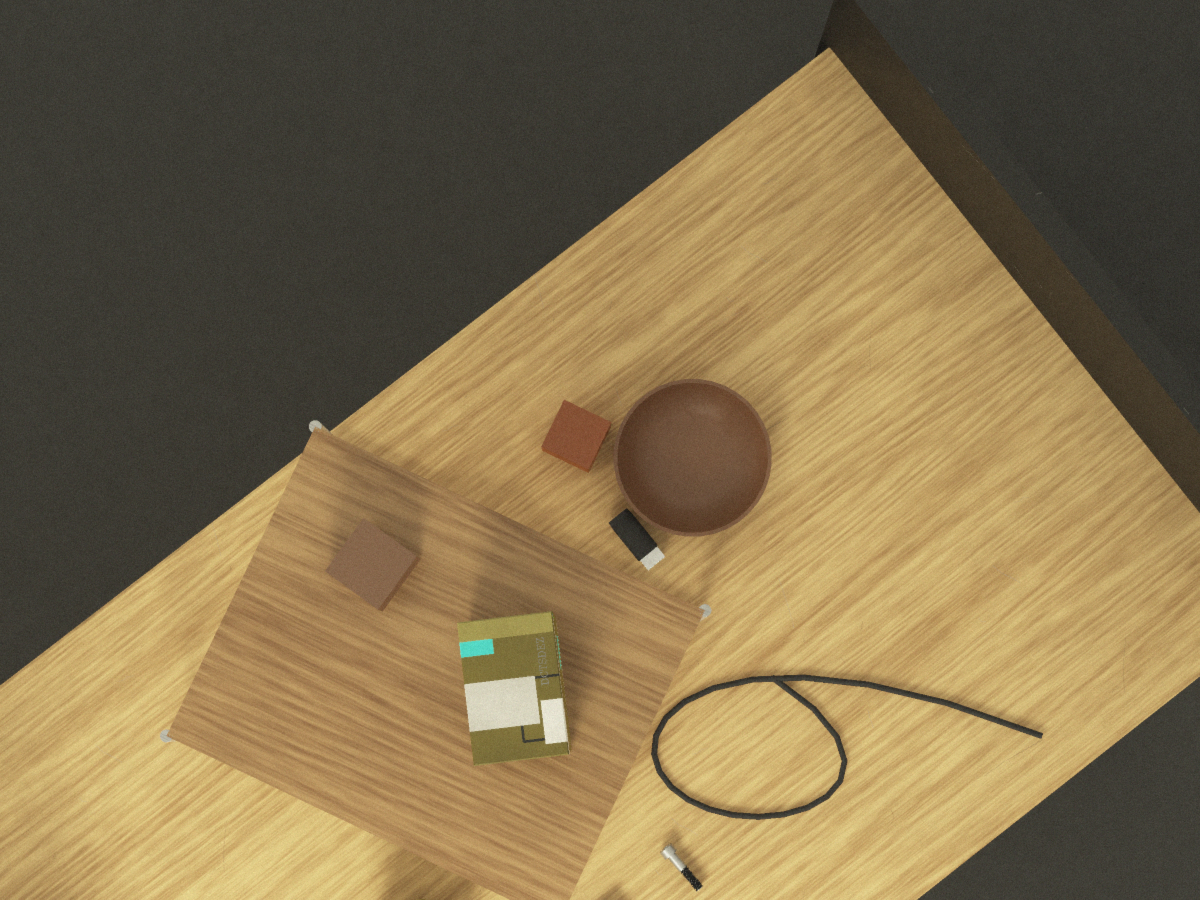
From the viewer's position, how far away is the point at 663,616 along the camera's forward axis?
6.980 ft

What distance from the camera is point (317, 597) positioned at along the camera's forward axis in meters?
2.129

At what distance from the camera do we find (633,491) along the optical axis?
7.577 ft

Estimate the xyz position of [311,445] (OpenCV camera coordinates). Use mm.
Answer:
(-207, -3, 2137)

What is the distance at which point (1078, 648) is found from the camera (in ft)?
7.609

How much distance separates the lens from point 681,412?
7.636ft

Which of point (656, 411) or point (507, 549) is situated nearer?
point (507, 549)

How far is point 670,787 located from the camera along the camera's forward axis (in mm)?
2306

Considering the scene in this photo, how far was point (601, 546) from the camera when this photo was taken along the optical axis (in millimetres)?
2326

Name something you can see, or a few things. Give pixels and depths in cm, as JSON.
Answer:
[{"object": "bowl", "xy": [692, 457], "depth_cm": 232.7}]

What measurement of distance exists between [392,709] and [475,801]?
0.088 meters

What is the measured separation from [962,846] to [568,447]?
0.434 meters

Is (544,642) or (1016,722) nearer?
(544,642)

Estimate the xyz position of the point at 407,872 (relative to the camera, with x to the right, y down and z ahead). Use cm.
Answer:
(-14.9, 32.7, 230.6)

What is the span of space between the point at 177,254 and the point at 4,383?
21.7cm

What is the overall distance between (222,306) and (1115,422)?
103.9 cm

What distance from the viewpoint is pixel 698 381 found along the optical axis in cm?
230.6

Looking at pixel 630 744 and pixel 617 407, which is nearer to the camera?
pixel 630 744
